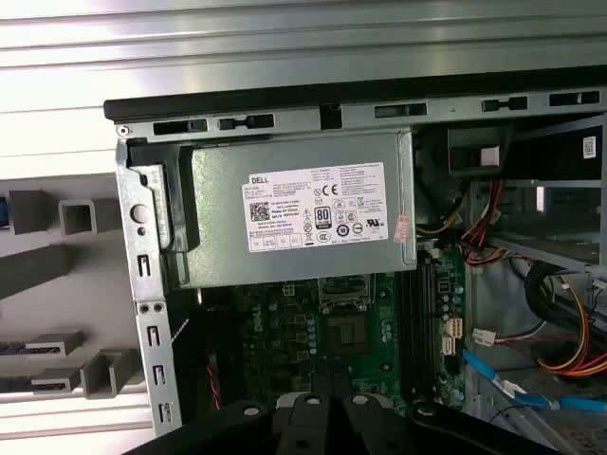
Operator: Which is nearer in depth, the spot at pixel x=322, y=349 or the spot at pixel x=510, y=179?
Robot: The spot at pixel x=510, y=179.
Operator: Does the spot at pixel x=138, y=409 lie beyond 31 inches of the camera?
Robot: No.
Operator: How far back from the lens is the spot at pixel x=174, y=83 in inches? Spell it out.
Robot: Fourteen inches.
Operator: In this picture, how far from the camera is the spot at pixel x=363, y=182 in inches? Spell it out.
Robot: Eight inches.
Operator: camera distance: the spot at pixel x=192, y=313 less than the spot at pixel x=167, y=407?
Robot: No.
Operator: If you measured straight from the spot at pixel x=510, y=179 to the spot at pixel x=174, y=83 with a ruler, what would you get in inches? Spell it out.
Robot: Twelve inches.
